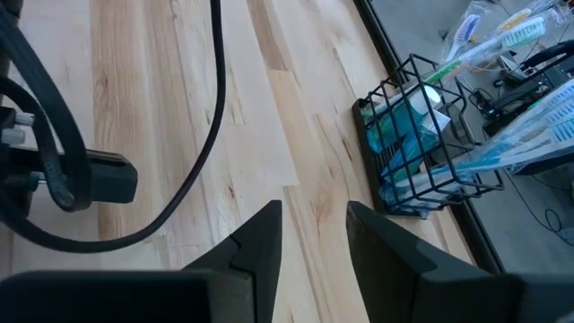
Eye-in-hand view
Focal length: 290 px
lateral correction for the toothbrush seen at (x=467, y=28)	right
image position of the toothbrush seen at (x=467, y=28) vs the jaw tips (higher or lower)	higher
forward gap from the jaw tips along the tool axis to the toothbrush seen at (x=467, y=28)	9 in
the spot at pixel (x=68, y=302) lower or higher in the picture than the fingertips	lower
